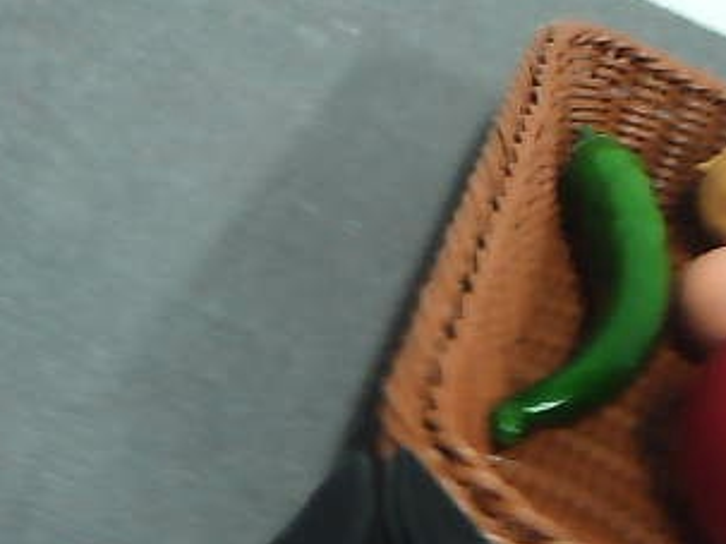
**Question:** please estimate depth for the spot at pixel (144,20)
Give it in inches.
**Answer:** 17.1 in

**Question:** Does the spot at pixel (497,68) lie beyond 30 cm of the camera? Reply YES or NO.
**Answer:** YES

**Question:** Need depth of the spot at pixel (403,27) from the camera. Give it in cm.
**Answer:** 52.8 cm

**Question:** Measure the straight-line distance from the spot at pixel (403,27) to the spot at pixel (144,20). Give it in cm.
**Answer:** 14.4 cm

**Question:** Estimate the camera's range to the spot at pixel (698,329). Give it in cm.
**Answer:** 35.5 cm

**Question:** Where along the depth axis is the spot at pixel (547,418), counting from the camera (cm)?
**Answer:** 30.3 cm

